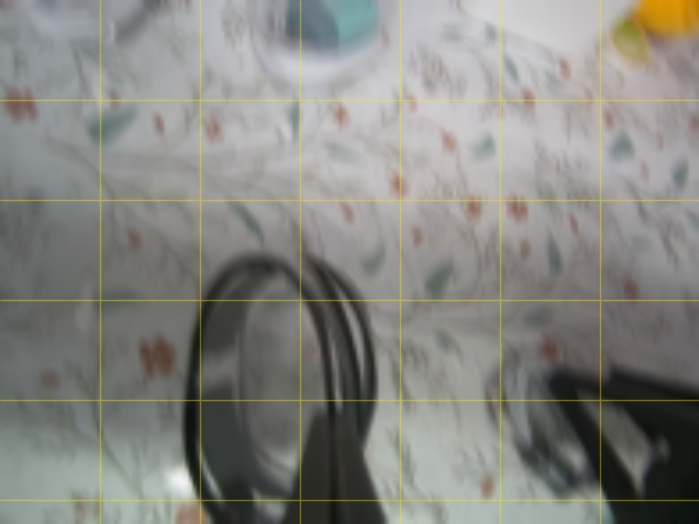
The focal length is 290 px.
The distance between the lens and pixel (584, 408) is 18 cm.
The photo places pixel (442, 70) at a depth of 23 cm.
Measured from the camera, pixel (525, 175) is 23 cm away.
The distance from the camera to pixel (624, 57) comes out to 26 cm.
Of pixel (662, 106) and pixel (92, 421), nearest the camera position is pixel (92, 421).
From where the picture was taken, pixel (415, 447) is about 18 cm away.
